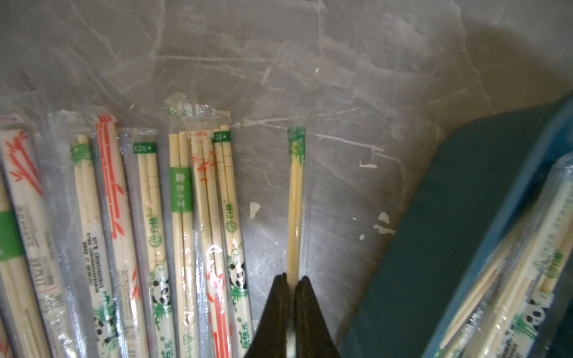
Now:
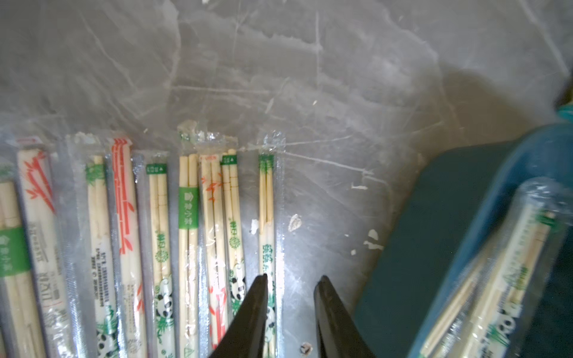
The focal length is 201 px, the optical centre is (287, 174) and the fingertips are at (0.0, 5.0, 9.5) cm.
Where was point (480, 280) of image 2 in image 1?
[505, 267]
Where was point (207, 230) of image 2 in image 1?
[200, 212]
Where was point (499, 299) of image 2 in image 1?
[528, 288]
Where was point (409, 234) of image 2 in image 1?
[425, 215]
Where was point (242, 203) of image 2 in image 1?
[238, 184]
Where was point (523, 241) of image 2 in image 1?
[558, 223]
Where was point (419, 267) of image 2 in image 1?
[436, 252]
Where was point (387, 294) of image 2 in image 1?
[399, 282]
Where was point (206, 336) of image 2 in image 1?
[206, 324]
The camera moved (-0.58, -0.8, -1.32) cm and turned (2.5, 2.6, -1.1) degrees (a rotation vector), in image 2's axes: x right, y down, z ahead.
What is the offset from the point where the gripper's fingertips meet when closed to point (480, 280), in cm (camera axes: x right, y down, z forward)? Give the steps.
In image 1: (505, 267)
Lens distortion: small
Without the rotation = (505, 267) rotated by (-2.5, -2.6, 1.1) degrees = (489, 277)
Parallax in x = 489 - 480 = 9 px, too small to triangulate
Depth by eye ≈ 16.7 cm
Right of the camera ≈ 16.1 cm
Down from the camera ≈ 8.3 cm
Offset = (right, down, depth) - fingertips = (16.1, 8.3, 16.7) - (0.0, 5.0, 9.5) = (16.1, 3.3, 7.2) cm
Is that point where the fingertips would close? no
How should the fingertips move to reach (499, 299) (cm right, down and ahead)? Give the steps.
In image 1: (528, 288)
Lens distortion: small
Without the rotation = (528, 288) rotated by (-2.5, -2.6, 1.1) degrees = (510, 298)
Parallax in x = 510 - 499 = 11 px
Pixels from centre = 510 - 287 = 223 px
Depth = (focal length · move right - pixels from centre · move ahead) / parallax = (201 · (-0.58) - 223 · (-1.32)) / 11 = (-116.58 - (-294.36)) / 11 = 177.78 / 11 = 16.2 cm
Right of the camera ≈ 17.2 cm
Down from the camera ≈ 9.6 cm
Offset = (right, down, depth) - fingertips = (17.2, 9.6, 16.2) - (0.0, 5.0, 9.5) = (17.2, 4.6, 6.7) cm
Is that point where the fingertips would close? no
